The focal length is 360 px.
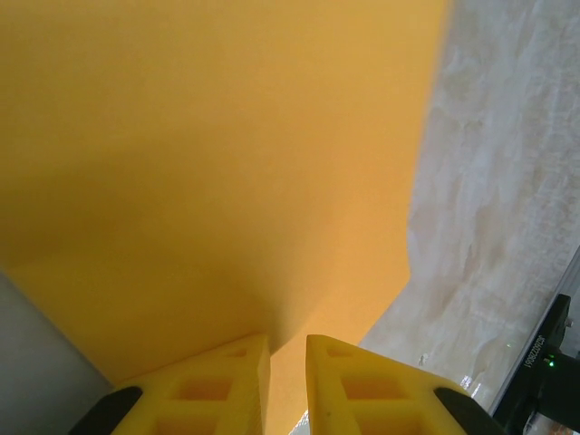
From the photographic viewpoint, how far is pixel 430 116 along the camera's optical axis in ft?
0.415

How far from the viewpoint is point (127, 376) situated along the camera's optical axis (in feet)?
0.229

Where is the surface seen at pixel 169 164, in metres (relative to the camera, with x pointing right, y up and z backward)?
(-0.021, 0.011, -0.067)

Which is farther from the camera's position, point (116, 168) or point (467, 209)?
point (467, 209)

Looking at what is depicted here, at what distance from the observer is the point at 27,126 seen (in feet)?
0.168

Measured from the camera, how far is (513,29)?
159 mm

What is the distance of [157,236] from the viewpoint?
68 millimetres

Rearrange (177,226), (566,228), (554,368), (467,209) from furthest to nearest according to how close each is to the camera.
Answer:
1. (566,228)
2. (554,368)
3. (467,209)
4. (177,226)

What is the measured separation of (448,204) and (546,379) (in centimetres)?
27.0

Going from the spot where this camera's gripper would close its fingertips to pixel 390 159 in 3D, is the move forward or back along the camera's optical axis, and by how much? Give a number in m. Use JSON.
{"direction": "forward", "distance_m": 0.021}

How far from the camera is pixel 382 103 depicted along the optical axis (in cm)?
10.5

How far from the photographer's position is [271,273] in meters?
0.090

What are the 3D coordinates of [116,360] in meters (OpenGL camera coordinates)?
(-0.032, -0.027, -0.068)

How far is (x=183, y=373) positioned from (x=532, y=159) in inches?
9.40

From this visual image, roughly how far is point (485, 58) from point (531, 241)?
0.173 m

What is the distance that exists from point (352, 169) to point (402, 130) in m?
0.028

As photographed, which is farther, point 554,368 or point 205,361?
point 554,368

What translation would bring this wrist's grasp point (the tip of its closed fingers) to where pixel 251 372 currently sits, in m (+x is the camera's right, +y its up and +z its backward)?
(-0.007, 0.005, 0.025)

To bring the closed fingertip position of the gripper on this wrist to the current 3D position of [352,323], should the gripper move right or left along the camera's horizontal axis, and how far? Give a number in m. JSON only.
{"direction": "right", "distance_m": 0.022}

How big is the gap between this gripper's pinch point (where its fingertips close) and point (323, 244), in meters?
0.031

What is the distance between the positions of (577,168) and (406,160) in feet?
0.974

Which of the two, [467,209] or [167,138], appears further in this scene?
[467,209]

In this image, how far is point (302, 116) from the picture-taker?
8.5 centimetres

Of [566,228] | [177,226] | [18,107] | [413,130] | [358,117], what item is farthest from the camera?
[566,228]

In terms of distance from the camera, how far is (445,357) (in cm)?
19.0

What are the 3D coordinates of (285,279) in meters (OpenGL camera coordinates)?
(0.000, -0.016, -0.094)
